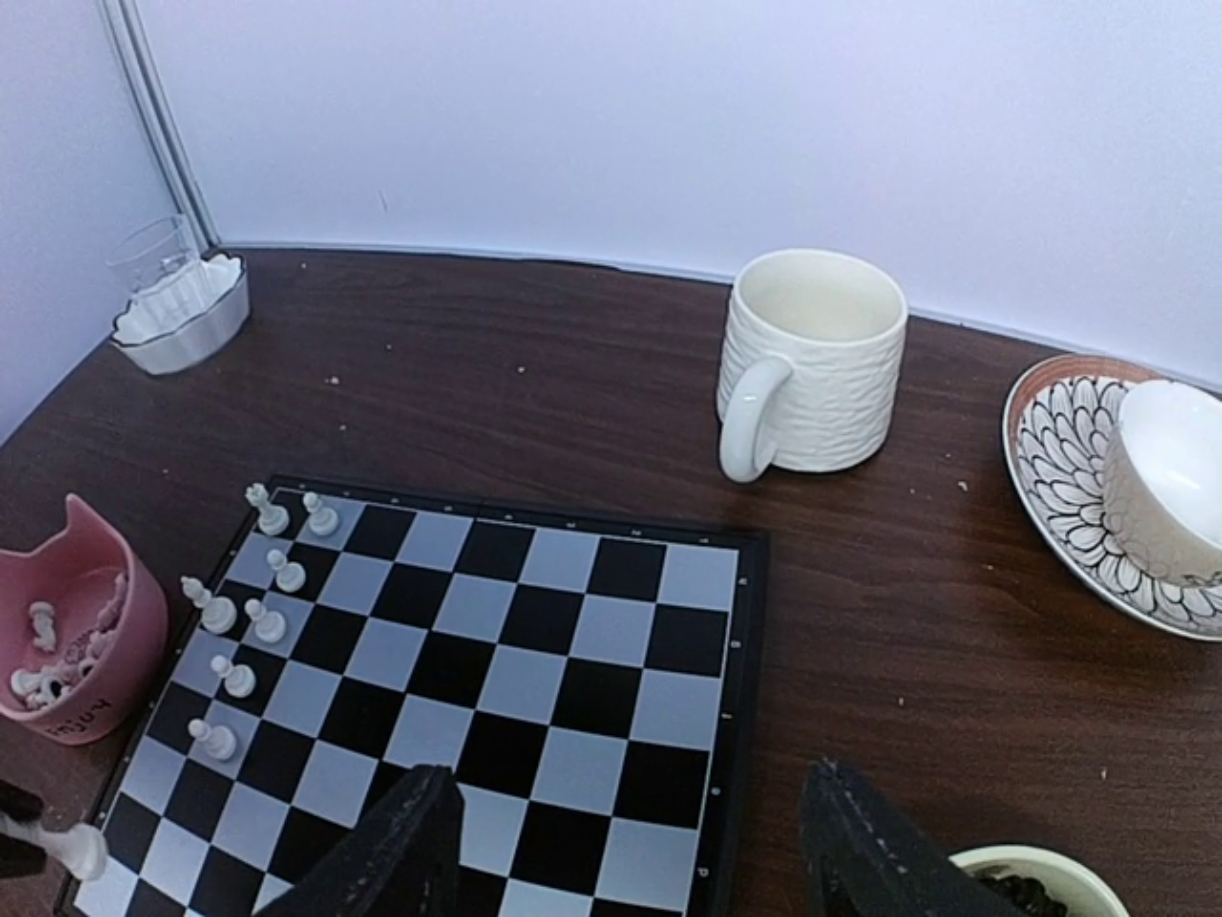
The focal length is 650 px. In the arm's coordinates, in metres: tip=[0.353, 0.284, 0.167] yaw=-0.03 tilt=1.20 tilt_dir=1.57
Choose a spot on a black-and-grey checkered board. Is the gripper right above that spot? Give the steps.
Black-and-grey checkered board: pixel (566, 660)
Going straight down, the gripper lands at: (666, 893)
Gap right in the image ≈ -0.038 m
Gap up in the image ≈ 0.097 m
Image right, in the arm's axes = (cos(yaw), sin(yaw)) = (cos(-0.03), sin(-0.03)) = (1.000, -0.030)
Image up, in the arm's axes = (-sin(yaw), cos(yaw)) = (0.030, 1.000)
Move = gap right × image right + gap up × image up = -0.038 × (1.000, -0.030) + 0.097 × (0.030, 1.000) = (-0.035, 0.098) m
New position = tip + move = (0.353, 0.284) + (-0.035, 0.098) = (0.318, 0.382) m
Length of the move = √((-0.035)² + 0.098²) = 0.104 m
Lined up (within 0.02 m)? 0.104 ≥ 0.02, so no
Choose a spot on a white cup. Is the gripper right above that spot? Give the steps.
White cup: pixel (816, 319)
Going straight down, the gripper lands at: (666, 893)
Gap right in the image ≈ 0.100 m
Gap up in the image ≈ 0.273 m
Image right, in the arm's axes = (cos(yaw), sin(yaw)) = (cos(-0.03), sin(-0.03)) = (1.000, -0.030)
Image up, in the arm's axes = (-sin(yaw), cos(yaw)) = (0.030, 1.000)
Move = gap right × image right + gap up × image up = 0.100 × (1.000, -0.030) + 0.273 × (0.030, 1.000) = (0.108, 0.270) m
New position = tip + move = (0.353, 0.284) + (0.108, 0.270) = (0.461, 0.554) m
Length of the move = √(0.108² + 0.270²) = 0.291 m
Lined up (within 0.02 m)? 0.291 ≥ 0.02, so no
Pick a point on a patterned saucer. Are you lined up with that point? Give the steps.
Patterned saucer: pixel (1058, 419)
Going straight down, the gripper lands at: (666, 893)
Gap right in the image ≈ 0.251 m
Gap up in the image ≈ 0.222 m
Image right, in the arm's axes = (cos(yaw), sin(yaw)) = (cos(-0.03), sin(-0.03)) = (1.000, -0.030)
Image up, in the arm's axes = (-sin(yaw), cos(yaw)) = (0.030, 1.000)
Move = gap right × image right + gap up × image up = 0.251 × (1.000, -0.030) + 0.222 × (0.030, 1.000) = (0.258, 0.214) m
New position = tip + move = (0.353, 0.284) + (0.258, 0.214) = (0.611, 0.498) m
Length of the move = √(0.258² + 0.214²) = 0.335 m
Lined up (within 0.02 m)? 0.335 ≥ 0.02, so no
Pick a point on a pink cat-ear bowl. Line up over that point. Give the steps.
Pink cat-ear bowl: pixel (69, 572)
Going straight down, the gripper lands at: (666, 893)
Gap right in the image ≈ -0.359 m
Gap up in the image ≈ 0.133 m
Image right, in the arm's axes = (cos(yaw), sin(yaw)) = (cos(-0.03), sin(-0.03)) = (1.000, -0.030)
Image up, in the arm's axes = (-sin(yaw), cos(yaw)) = (0.030, 1.000)
Move = gap right × image right + gap up × image up = -0.359 × (1.000, -0.030) + 0.133 × (0.030, 1.000) = (-0.355, 0.144) m
New position = tip + move = (0.353, 0.284) + (-0.355, 0.144) = (-0.002, 0.428) m
Length of the move = √((-0.355)² + 0.144²) = 0.383 m
Already lined up (within 0.02 m)? 0.383 ≥ 0.02, so no
